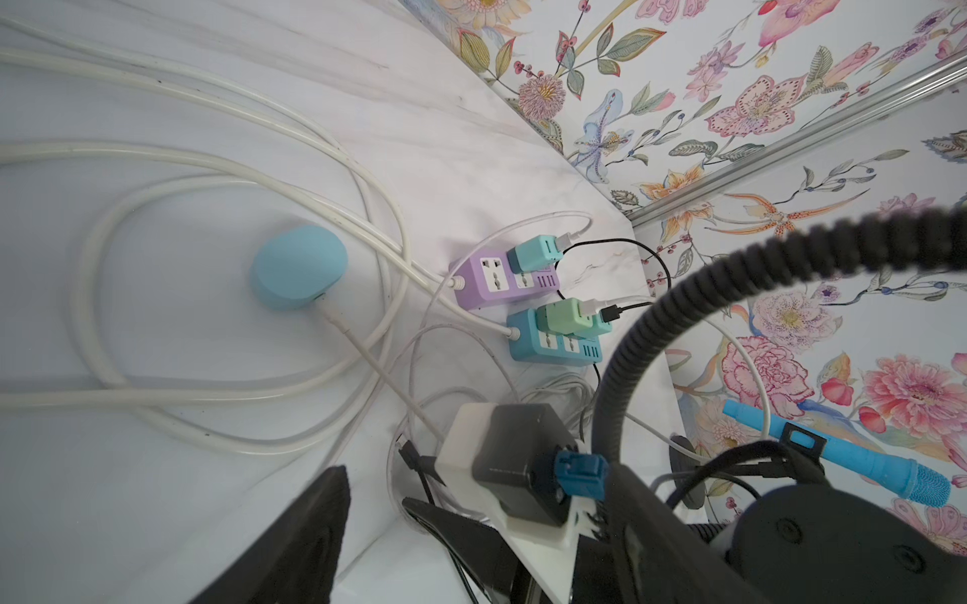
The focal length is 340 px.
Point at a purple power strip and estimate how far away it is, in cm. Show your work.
Location: (495, 286)
Edges: (499, 251), (509, 302)
Size in the image = √((509 - 499)² + (302 - 251)²) = 52 px
True size ≈ 5.2 cm
Depth = focal length × true size / size in the image = 340 × 5.2 / 52 = 34.0 cm
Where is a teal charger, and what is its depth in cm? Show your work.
Location: (300, 260)
Edges: (276, 236), (318, 296)
Size in the image = √((318 - 276)² + (296 - 236)²) = 73 px
True size ≈ 4.2 cm
Depth = focal length × true size / size in the image = 340 × 4.2 / 73 = 19.6 cm
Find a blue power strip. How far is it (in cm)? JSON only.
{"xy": [539, 347], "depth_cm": 35.8}
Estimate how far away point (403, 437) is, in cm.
24.9
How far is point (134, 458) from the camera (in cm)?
15.4
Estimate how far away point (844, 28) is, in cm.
53.1
